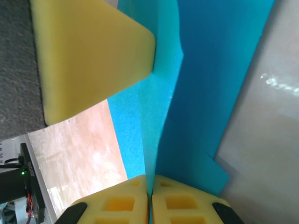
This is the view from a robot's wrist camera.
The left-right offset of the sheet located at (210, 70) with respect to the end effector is 2 centimetres right.
